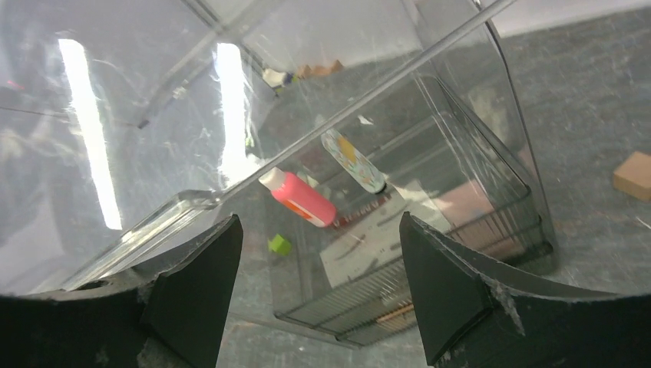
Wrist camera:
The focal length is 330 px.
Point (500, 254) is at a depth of 28.9 cm.
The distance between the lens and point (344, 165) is 31.7 cm.
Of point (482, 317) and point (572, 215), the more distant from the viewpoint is point (572, 215).
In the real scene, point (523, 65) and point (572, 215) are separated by 24.1 cm, point to point.
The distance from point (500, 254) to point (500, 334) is 25.6 cm.
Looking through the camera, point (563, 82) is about 42.5 cm away.
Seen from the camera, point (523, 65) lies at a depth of 47.2 cm.
